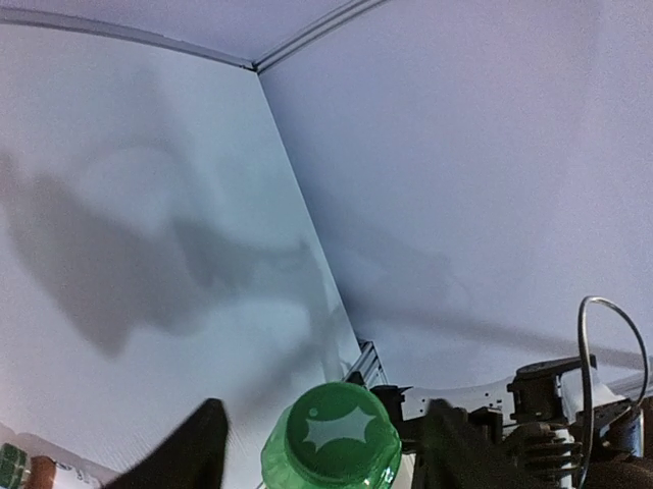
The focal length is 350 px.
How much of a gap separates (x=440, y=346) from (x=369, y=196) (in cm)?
38.0

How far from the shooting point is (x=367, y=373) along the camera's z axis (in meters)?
0.763

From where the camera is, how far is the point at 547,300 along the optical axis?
62.0 cm

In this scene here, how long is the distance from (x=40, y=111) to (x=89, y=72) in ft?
0.334

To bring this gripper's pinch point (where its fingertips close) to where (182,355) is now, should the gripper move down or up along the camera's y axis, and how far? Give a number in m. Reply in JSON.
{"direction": "down", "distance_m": 0.090}

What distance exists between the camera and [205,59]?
58.2 cm

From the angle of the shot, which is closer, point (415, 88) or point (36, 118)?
point (36, 118)

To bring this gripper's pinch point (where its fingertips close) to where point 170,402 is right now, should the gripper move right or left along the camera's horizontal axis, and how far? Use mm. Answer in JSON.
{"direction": "left", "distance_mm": 181}

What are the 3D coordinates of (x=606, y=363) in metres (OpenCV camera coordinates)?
(0.643, 0.282, 0.575)

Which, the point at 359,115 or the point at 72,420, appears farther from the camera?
the point at 359,115

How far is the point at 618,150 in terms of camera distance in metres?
0.496

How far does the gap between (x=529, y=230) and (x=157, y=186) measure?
0.663m

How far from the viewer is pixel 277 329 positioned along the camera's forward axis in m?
0.557

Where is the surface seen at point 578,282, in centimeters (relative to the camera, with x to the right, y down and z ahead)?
(52.5, 8.9, 58.4)

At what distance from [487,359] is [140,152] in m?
0.786

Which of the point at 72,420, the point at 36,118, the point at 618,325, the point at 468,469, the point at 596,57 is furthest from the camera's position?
the point at 618,325

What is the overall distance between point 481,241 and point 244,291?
472mm

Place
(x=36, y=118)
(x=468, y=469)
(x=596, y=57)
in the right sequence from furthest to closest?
(x=596, y=57), (x=36, y=118), (x=468, y=469)

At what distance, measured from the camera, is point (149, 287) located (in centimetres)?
37.9

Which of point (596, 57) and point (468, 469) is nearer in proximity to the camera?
point (468, 469)

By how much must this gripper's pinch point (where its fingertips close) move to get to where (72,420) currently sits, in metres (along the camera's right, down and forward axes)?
(-0.246, 0.124, 0.153)

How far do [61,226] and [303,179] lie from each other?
1.874 ft

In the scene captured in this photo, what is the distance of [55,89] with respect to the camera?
31.0cm

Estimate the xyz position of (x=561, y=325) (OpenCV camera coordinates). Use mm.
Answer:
(511, 185, 613)

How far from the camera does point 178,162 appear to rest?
471 millimetres

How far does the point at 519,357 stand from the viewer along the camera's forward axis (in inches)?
26.26

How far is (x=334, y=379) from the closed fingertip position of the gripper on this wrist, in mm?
602
